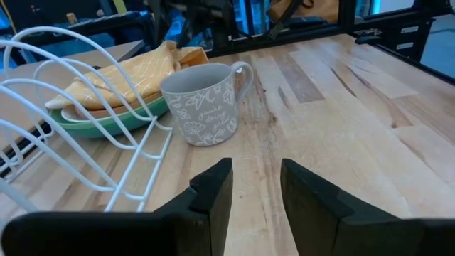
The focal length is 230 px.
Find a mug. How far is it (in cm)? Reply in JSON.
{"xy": [206, 107], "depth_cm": 29.5}
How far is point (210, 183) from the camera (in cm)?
7.9
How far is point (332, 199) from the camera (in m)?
0.067
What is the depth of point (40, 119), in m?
0.562
